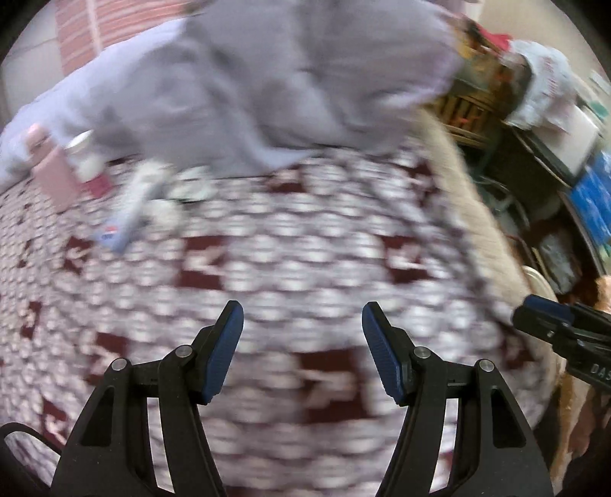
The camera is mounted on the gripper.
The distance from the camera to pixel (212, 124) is 0.218 m.
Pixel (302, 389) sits 0.149 m from the camera.
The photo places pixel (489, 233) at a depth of 0.200 m.
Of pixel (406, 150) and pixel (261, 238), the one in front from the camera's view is pixel (261, 238).
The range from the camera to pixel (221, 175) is 0.266 m.
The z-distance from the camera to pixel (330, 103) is 0.240 m.
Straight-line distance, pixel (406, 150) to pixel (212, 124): 0.240 m.
